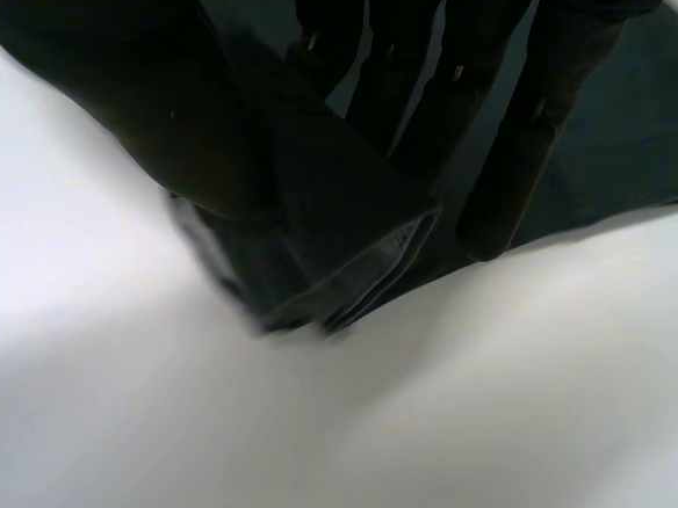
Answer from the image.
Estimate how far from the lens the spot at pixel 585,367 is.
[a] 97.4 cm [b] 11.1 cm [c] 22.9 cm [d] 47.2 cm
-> c
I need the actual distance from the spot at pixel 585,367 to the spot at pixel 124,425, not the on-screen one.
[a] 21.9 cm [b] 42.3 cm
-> a
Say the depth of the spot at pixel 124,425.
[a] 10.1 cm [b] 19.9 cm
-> b
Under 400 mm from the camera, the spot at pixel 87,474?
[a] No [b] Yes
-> b
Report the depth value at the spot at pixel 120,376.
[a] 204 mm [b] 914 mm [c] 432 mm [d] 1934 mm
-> a
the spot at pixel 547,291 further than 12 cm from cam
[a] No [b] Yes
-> b
